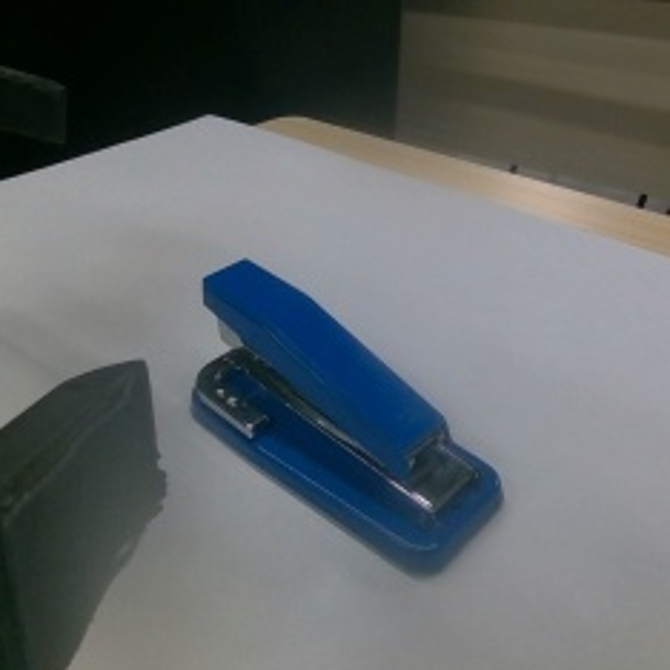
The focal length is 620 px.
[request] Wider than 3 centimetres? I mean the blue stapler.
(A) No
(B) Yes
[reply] (B)
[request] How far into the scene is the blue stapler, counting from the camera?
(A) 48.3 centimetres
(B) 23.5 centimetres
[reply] (B)
